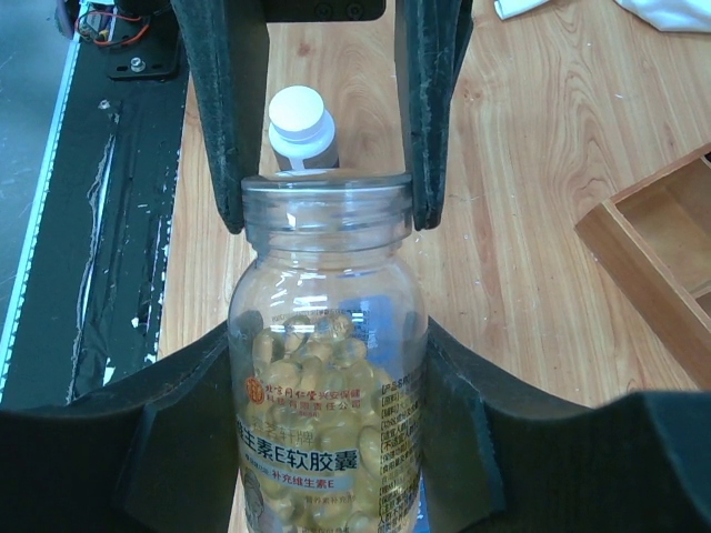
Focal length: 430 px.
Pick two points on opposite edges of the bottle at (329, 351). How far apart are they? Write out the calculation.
True span ≈ 4.6 cm
Opposite edges: (230, 351), (424, 351)
Span in pixels = 424 - 230 = 194 px
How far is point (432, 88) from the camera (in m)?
0.09
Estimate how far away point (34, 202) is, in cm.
38.2
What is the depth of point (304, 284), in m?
0.09
